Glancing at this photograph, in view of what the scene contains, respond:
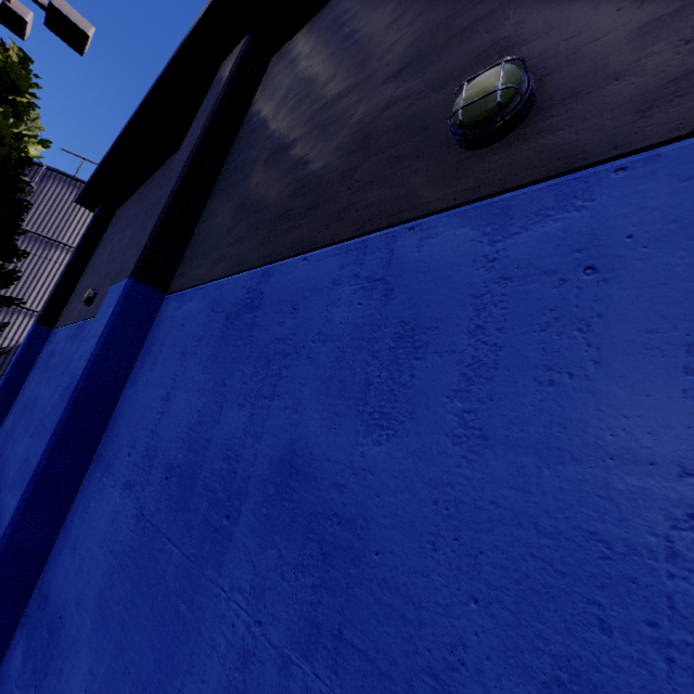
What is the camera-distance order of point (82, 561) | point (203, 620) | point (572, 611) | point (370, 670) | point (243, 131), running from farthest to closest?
point (243, 131)
point (82, 561)
point (203, 620)
point (370, 670)
point (572, 611)

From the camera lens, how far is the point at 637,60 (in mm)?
1644

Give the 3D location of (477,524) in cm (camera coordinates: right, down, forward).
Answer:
(50, 68, 133)

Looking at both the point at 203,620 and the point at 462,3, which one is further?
the point at 462,3

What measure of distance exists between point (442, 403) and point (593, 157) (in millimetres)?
1327

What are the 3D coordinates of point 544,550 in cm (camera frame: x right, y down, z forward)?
(67, 68, 117)

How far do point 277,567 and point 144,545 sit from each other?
5.30ft

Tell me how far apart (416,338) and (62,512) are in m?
4.84

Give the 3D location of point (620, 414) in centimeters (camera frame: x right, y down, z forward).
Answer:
(93, 23, 118)

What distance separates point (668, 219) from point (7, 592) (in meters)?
6.34

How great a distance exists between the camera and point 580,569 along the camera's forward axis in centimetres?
109

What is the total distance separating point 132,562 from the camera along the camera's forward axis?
2812 millimetres

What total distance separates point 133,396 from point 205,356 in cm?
159

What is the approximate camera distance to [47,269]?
14.5 meters

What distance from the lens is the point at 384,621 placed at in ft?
4.61

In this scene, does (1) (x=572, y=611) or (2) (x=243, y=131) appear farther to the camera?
(2) (x=243, y=131)

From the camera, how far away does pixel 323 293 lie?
2.54 metres

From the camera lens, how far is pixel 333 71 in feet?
13.6

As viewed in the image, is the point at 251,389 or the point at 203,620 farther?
the point at 251,389

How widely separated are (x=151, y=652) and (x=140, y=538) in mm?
867

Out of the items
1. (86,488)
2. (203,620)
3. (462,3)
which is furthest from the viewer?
(86,488)

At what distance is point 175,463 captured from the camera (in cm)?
299

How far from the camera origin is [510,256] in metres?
1.68
